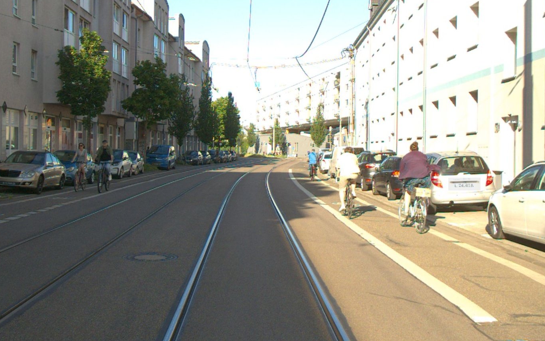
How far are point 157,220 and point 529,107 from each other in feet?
39.5

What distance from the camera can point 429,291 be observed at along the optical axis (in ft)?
24.3

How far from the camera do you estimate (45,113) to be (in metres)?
34.3

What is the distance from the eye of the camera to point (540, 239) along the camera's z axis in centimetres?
1077

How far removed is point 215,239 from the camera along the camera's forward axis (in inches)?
447

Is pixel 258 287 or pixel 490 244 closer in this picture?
pixel 258 287

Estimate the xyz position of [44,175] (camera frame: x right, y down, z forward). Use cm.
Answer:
(-823, 19, 2281)

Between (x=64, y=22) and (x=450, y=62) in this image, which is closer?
(x=450, y=62)

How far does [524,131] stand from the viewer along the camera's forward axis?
20.2 m

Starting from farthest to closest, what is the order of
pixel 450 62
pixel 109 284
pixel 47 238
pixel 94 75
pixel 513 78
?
pixel 94 75 → pixel 450 62 → pixel 513 78 → pixel 47 238 → pixel 109 284

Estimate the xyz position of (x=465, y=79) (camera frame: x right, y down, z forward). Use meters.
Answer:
(7.50, -3.38, 25.35)

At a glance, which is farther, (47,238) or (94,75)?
(94,75)

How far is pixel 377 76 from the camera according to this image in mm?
46546

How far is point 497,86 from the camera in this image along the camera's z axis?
2242 cm

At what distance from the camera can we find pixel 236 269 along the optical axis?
8.35 metres

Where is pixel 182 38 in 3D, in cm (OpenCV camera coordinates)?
(-1011, -1399, 7099)

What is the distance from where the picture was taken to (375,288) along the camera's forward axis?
24.7ft

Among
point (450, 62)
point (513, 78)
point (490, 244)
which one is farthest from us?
point (450, 62)

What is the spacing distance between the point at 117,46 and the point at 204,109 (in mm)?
28528

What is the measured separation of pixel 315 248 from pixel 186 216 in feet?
17.0

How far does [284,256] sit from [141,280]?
8.28ft

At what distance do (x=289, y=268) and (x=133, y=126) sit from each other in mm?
48894

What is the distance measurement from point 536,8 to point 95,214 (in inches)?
544
